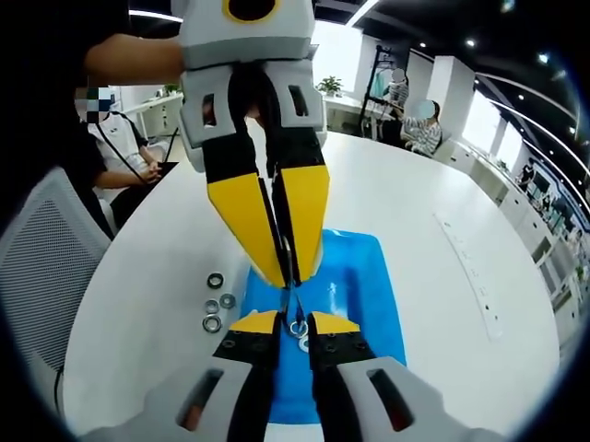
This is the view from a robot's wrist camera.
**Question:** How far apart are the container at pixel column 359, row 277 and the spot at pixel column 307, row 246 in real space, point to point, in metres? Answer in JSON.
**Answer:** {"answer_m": 0.150}

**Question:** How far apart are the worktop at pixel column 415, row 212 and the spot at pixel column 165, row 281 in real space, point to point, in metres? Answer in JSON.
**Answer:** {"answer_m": 0.428}

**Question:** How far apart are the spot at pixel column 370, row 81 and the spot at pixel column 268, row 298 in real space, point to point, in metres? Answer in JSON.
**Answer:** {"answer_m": 1.936}

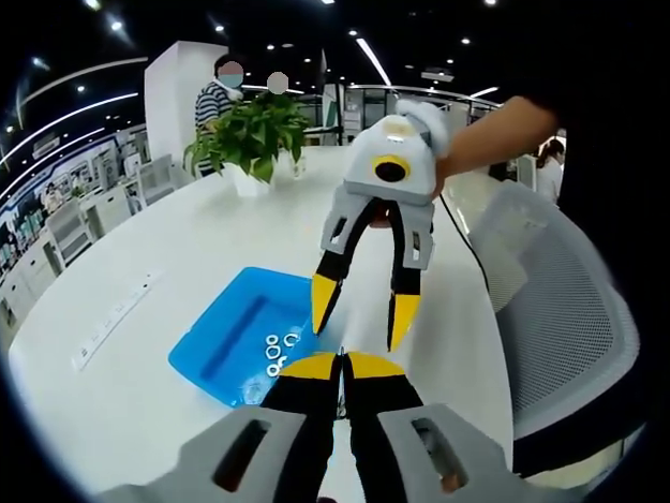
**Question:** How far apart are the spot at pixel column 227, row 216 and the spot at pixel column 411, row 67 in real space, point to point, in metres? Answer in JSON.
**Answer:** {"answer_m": 5.461}

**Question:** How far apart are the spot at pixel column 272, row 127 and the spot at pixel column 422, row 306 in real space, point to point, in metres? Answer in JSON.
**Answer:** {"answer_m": 0.558}

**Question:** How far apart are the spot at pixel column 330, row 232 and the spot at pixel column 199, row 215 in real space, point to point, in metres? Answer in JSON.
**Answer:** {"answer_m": 0.573}

